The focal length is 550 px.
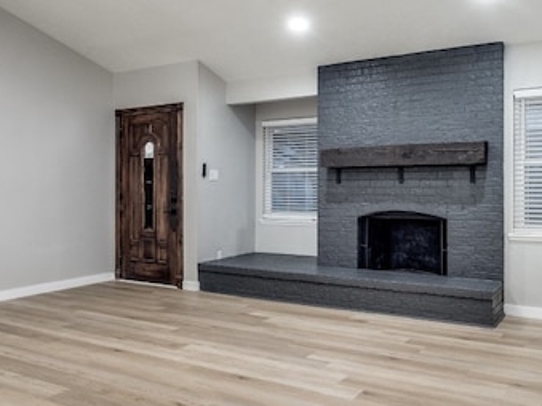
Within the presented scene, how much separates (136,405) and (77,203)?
4003mm

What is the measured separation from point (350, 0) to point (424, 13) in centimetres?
65

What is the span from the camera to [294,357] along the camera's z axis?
3744 millimetres

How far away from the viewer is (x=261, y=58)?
6076 mm

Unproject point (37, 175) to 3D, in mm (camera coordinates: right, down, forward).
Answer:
(-2571, -308, 5830)

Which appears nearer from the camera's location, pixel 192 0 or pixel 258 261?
pixel 192 0

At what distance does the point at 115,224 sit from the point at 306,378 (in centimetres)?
419

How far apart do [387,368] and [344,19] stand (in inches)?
123

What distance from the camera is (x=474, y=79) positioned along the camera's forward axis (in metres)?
5.33

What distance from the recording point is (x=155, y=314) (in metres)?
4.98

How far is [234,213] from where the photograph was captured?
695 centimetres

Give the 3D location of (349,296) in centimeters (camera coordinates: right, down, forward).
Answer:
(73, 89, 531)

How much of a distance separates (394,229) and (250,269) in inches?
62.1

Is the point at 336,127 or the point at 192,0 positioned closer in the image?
the point at 192,0

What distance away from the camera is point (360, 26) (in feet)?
17.0

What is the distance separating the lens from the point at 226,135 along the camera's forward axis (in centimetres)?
677

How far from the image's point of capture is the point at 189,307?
17.4ft

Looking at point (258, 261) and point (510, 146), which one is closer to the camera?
point (510, 146)

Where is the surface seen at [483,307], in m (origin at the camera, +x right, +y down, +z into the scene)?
(1.74, 0.86, 4.71)

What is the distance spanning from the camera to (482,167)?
531 cm

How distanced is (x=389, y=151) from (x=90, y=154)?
137 inches
